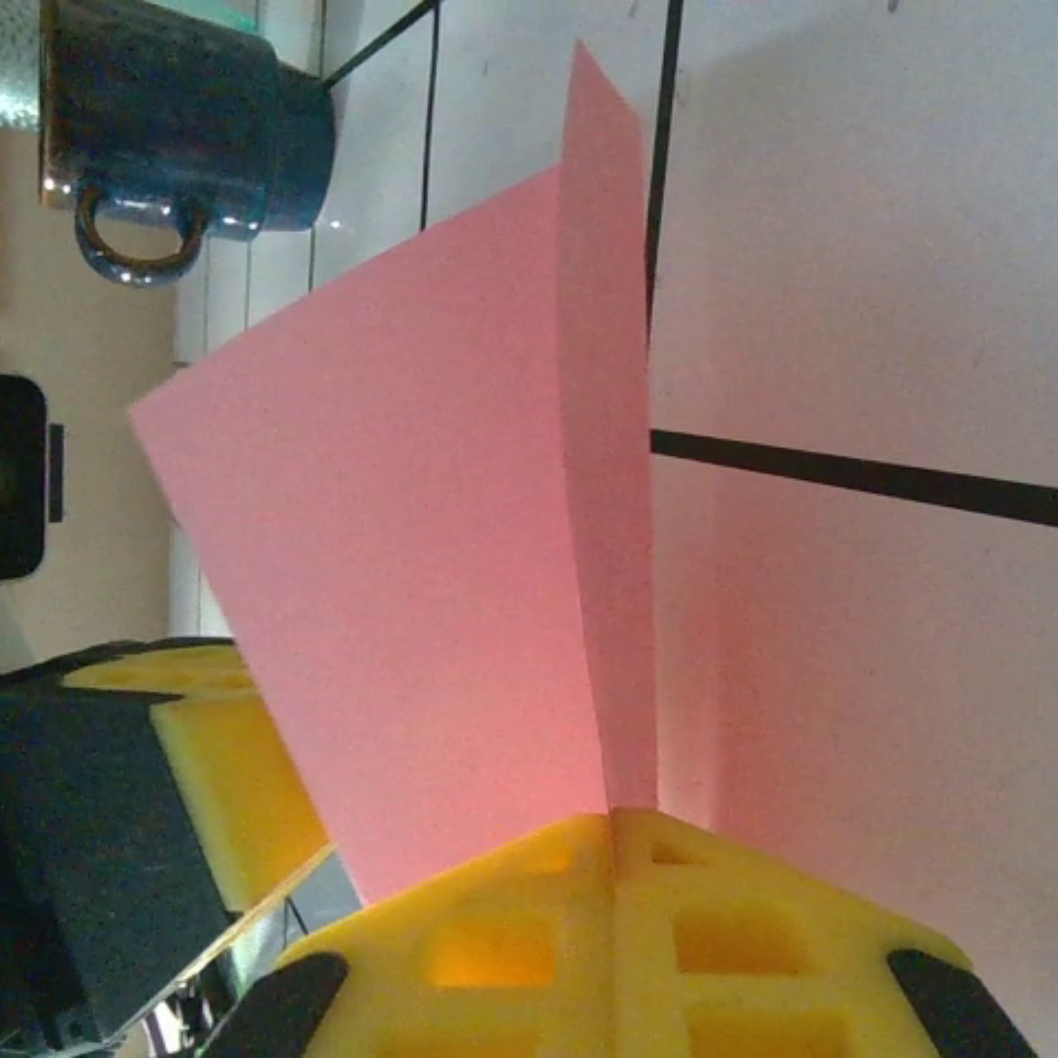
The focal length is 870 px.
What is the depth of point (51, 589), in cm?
60.4
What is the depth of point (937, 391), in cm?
10.0
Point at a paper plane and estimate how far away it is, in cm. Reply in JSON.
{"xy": [437, 574], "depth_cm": 10.9}
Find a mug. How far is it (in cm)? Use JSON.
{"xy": [184, 133], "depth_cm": 25.4}
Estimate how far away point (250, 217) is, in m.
0.281
